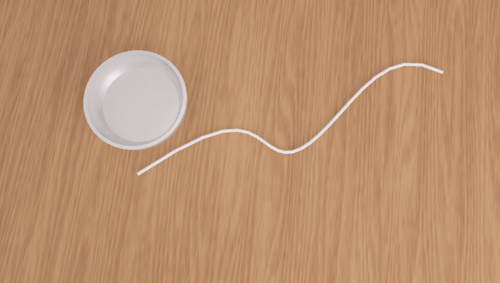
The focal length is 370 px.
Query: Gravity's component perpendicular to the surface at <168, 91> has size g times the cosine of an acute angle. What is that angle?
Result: Approximately 0°.
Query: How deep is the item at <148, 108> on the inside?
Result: Approximately 2.5 cm.
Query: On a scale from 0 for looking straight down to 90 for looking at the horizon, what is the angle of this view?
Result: Approximately 10°.
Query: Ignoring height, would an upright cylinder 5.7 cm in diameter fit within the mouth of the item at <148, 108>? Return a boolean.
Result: True
